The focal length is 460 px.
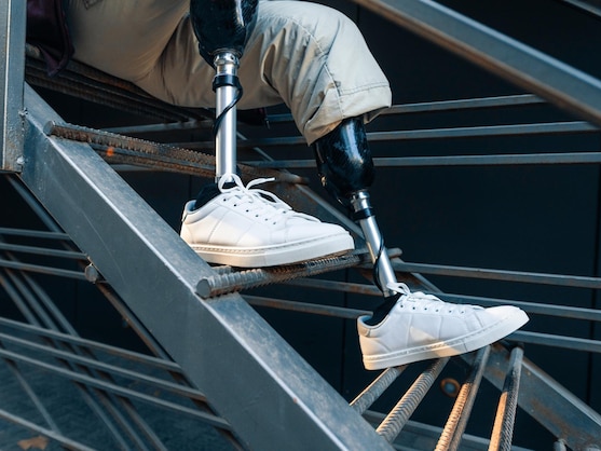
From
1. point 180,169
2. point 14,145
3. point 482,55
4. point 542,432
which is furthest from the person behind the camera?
point 542,432

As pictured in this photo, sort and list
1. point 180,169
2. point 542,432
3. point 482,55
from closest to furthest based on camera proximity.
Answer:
1. point 482,55
2. point 180,169
3. point 542,432

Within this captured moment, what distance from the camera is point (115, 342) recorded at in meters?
3.26

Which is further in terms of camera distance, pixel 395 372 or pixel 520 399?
pixel 520 399

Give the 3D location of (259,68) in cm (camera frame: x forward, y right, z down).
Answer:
(134, -12, -46)

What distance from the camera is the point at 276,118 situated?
191 cm

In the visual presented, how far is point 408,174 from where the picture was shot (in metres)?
2.24

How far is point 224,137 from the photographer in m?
1.01

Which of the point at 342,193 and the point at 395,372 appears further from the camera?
the point at 342,193

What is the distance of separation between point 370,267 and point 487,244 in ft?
2.73

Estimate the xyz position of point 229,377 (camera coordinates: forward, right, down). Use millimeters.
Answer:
(662, -103, 218)

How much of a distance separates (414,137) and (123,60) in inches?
37.3

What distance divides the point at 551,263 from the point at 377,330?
128 centimetres

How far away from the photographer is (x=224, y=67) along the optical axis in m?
1.02

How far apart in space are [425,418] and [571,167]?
132 cm

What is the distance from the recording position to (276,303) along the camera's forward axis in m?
1.80

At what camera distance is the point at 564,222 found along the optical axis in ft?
6.38

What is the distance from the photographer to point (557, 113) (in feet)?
6.28

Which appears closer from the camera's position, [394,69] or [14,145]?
[14,145]

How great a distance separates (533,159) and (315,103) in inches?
27.6

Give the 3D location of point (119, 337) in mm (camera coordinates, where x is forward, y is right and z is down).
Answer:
(3256, -1283, 790)

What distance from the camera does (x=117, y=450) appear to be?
2.14 m

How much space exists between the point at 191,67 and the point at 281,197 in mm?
587
